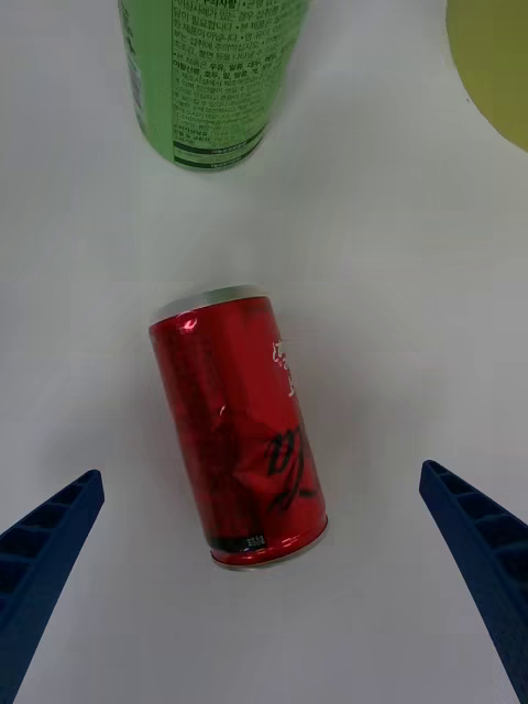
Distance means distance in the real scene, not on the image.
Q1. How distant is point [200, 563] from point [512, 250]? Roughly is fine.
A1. The vector from point [512, 250] to point [200, 563] has a length of 24 centimeters.

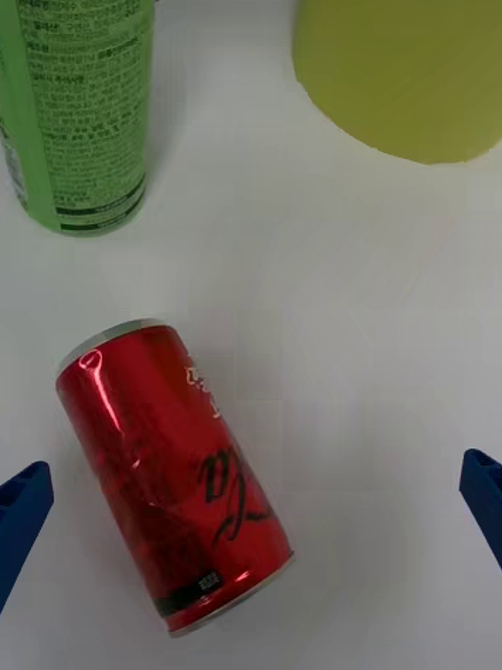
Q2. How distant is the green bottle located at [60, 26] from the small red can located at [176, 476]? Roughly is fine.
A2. The vector from the small red can located at [176, 476] to the green bottle located at [60, 26] has a length of 15 centimeters.

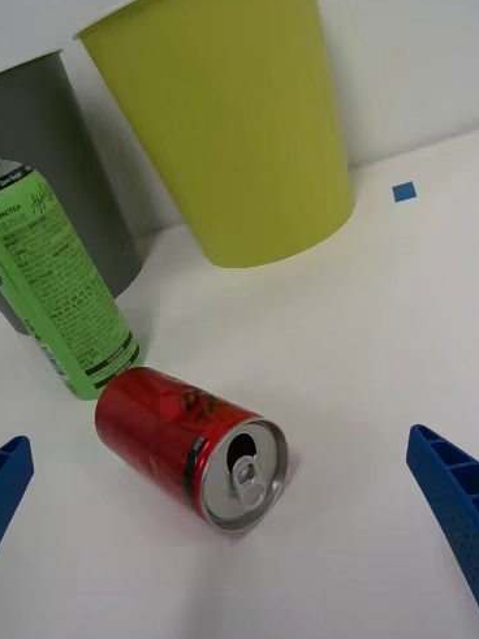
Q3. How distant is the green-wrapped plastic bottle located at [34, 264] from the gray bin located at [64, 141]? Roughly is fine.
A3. The vector from the gray bin located at [64, 141] to the green-wrapped plastic bottle located at [34, 264] has a length of 18 centimeters.

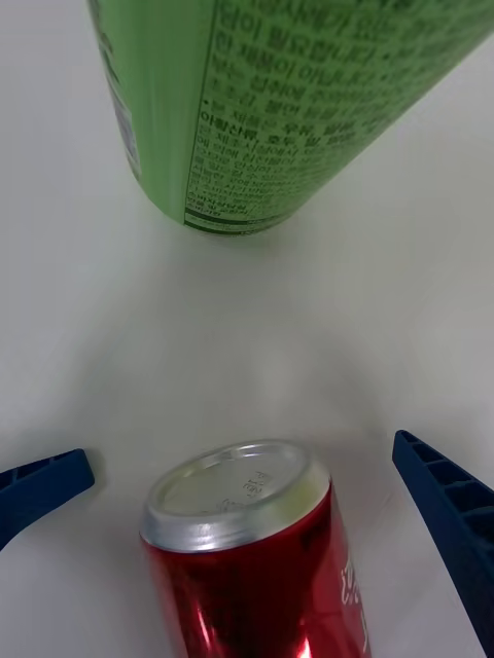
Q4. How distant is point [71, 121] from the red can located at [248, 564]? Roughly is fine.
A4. The vector from the red can located at [248, 564] to point [71, 121] has a length of 13 centimeters.

